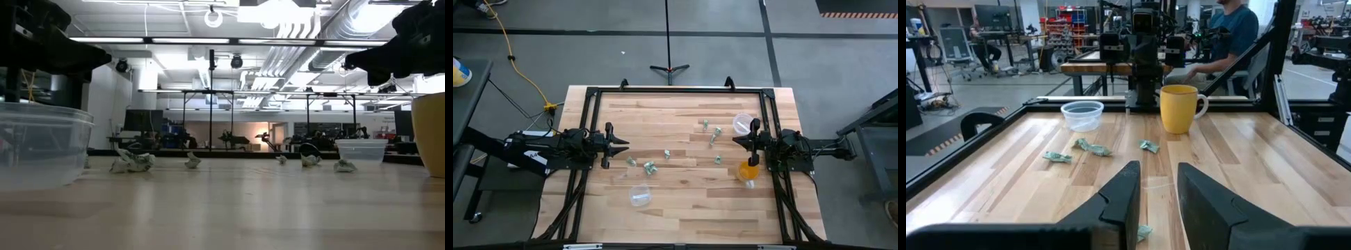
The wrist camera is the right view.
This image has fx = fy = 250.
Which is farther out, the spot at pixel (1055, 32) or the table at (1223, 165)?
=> spot at pixel (1055, 32)
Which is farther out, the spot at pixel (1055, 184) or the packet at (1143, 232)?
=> spot at pixel (1055, 184)
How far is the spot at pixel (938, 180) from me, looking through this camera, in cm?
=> 43.8
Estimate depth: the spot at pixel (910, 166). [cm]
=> 215.9
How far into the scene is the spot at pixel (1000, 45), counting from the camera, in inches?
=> 191.7
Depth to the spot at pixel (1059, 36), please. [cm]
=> 435.3
